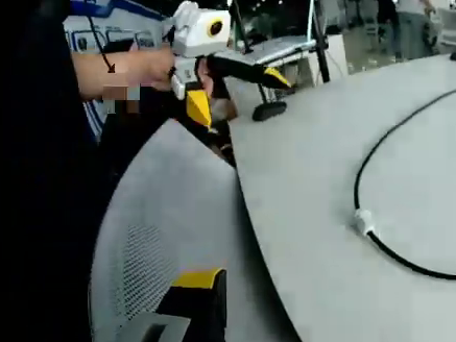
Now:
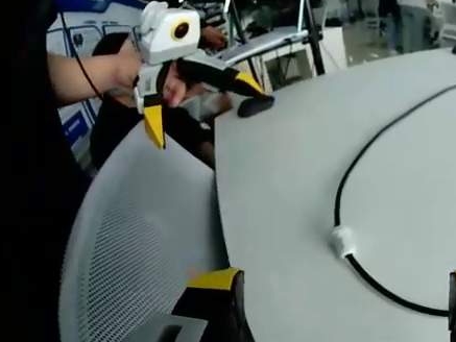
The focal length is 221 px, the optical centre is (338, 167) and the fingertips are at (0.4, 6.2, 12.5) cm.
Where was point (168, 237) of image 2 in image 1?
[196, 231]
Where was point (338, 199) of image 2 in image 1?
[356, 187]
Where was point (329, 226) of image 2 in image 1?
[350, 210]
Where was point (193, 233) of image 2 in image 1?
[221, 224]
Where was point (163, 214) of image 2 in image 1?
[190, 209]
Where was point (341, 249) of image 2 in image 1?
[363, 228]
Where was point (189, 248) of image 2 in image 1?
[218, 238]
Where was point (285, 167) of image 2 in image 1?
[304, 162]
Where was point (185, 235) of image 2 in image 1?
[213, 226]
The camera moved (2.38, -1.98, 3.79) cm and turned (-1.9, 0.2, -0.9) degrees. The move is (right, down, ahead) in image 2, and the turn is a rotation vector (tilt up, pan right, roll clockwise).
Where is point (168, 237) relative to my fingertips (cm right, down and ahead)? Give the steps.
Same point in image 1: (196, 231)
Lens distortion: too large to triangulate
Depth ≈ 20.1 cm
Right of the camera ≈ -20.8 cm
Down from the camera ≈ 8.5 cm
From the fingertips = (right, down, depth) − fingertips = (-20.8, 8.5, 20.1) − (0.4, 6.2, 12.5) = (-21.2, 2.3, 7.6) cm
Between the fingers? no
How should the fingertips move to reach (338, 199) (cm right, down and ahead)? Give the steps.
Same point in image 1: (356, 187)
Lens distortion: small
Without the rotation = (356, 187) rotated by (1.9, -0.2, 0.9) degrees = (355, 180)
Disparity in y = 180 − 199 = -19 px
Pixels from centre = 180 − 167 = 13 px
Depth = (focal length × move down − pixels from centre × move ahead) / disparity = (221 × (-1.98) − 13 × 3.79) / (-19) = (-437.58 − 49.27) / (-19) = -486.85 / (-19) = 25.6 cm
Right of the camera = (x − centre x) × depth / focal length = (338 − 338) × 25.6 / 221 = 0.0 cm
Down from the camera = (y − centre y) × depth / focal length = (199 − 167) × 25.6 / 221 = 3.7 cm
From the fingertips = (right, down, depth) − fingertips = (0.0, 3.7, 25.6) − (0.4, 6.2, 12.5) = (-0.4, -2.5, 13.1) cm
Between the fingers? no
